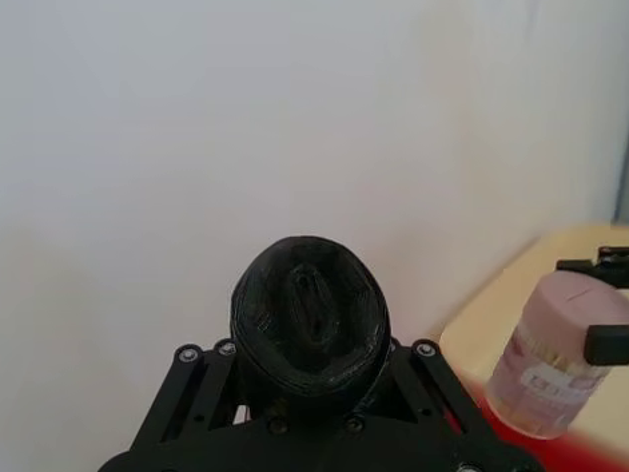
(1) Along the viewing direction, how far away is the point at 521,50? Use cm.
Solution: 55.2 cm.
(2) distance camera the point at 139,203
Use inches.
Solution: 10.7 in.
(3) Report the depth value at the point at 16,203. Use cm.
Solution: 22.6 cm.
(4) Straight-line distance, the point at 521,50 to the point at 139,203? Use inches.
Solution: 17.7 in.
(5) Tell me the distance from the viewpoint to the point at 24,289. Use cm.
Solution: 23.1 cm.
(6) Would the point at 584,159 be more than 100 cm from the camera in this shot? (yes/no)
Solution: No.
